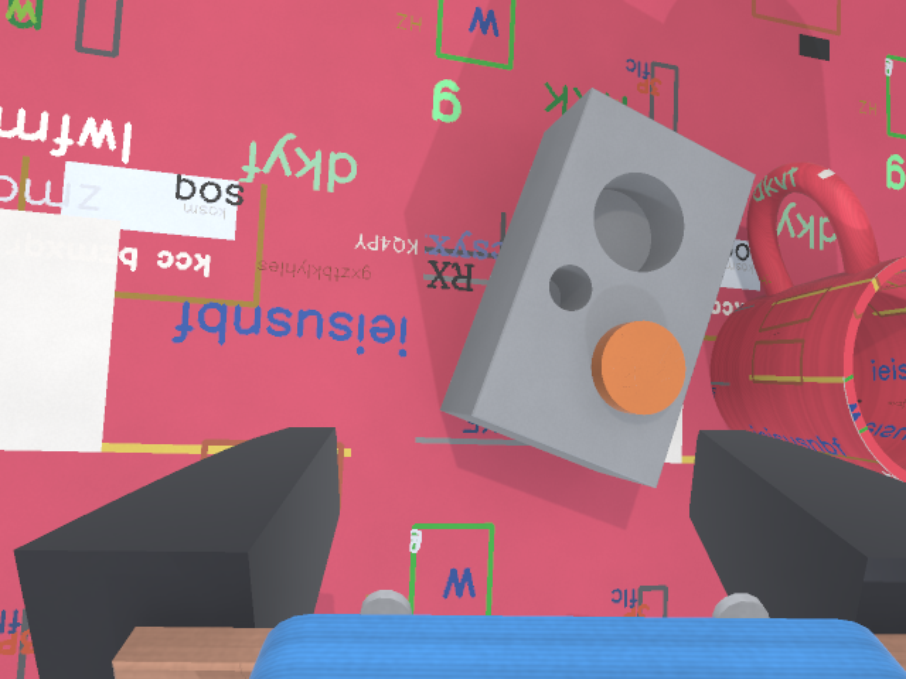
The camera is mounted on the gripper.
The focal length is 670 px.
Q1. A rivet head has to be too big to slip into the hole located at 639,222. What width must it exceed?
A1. Approx. 3 cm

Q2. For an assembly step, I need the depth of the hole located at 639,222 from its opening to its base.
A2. Approx. 2 cm

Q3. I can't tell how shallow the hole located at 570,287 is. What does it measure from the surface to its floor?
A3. Approx. 2 cm

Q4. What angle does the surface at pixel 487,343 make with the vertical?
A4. Approx. 0 degrees

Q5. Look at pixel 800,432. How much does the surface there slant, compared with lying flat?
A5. Approx. 86 degrees

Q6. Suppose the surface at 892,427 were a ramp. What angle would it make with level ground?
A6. Approx. 86 degrees

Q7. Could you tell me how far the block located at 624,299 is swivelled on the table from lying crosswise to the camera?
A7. Approx. 69 degrees

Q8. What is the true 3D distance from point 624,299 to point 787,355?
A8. Approx. 6 cm

